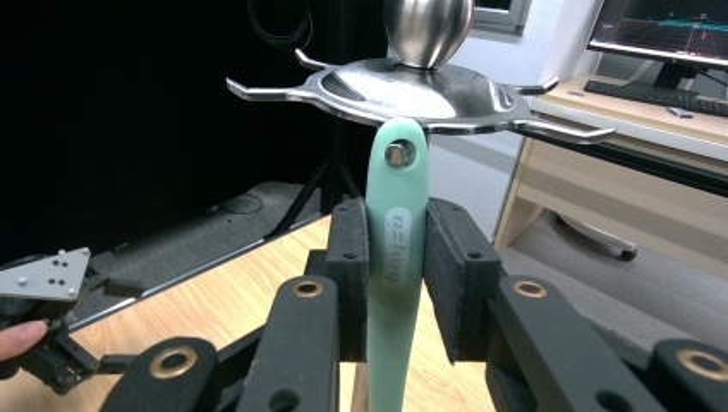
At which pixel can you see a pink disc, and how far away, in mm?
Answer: not in frame
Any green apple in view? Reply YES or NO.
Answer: NO
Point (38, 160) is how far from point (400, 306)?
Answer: 1474 mm
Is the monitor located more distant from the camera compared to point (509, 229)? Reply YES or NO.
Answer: NO
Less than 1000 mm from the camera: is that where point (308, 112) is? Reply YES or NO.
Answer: NO
